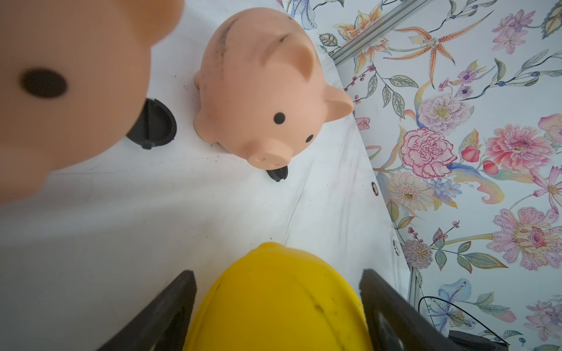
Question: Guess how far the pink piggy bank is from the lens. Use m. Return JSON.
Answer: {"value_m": 0.122}

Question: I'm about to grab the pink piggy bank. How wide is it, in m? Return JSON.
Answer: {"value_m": 0.107}

